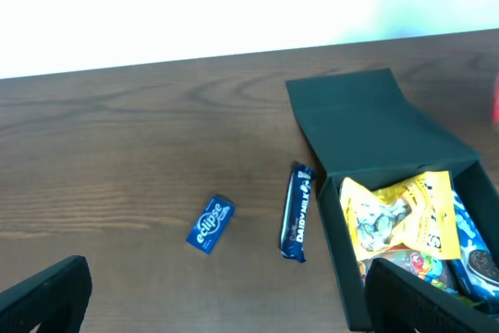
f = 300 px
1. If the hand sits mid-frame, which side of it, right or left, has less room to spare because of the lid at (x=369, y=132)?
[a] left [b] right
[b] right
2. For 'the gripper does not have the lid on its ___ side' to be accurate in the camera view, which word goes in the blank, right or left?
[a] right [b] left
[b] left
